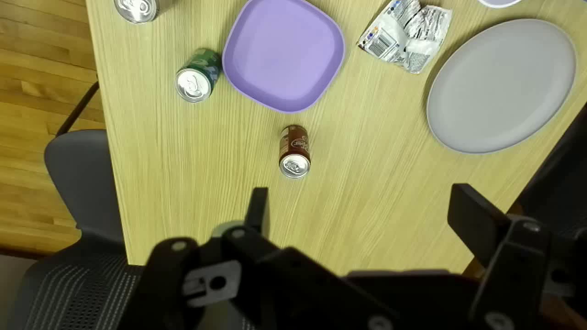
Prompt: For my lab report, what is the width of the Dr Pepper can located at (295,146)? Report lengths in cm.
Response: roughly 5.3 cm

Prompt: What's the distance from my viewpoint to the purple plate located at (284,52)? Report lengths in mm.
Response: About 575 mm.

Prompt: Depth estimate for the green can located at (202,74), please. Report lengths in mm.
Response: Maybe 496 mm.

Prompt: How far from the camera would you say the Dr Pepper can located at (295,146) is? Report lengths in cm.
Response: Estimated at 59.3 cm.

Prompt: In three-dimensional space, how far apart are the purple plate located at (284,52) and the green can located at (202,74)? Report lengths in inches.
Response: I get 6.1 in.

